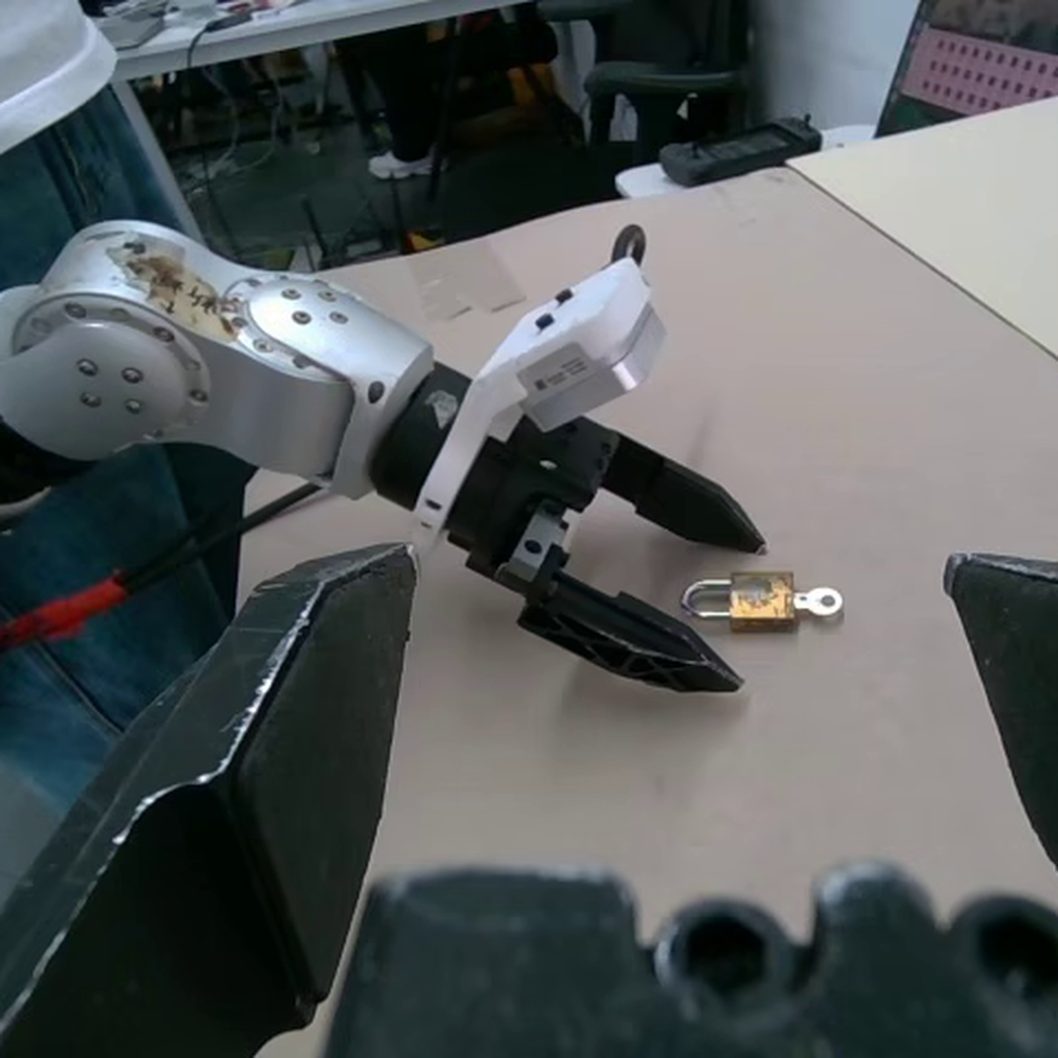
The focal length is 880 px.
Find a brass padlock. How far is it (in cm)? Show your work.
Pixel: (757, 600)
Edge pixels: (682, 601), (843, 601)
Apparent size = 843 − 682 = 161 px
Real size ≈ 5.8 cm
Distance from the camera = focal length × real size ÷ apparent size = 880 × 5.8 ÷ 161 = 31.7 cm
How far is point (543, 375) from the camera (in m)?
0.253
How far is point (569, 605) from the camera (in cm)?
27.8
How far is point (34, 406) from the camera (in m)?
0.258
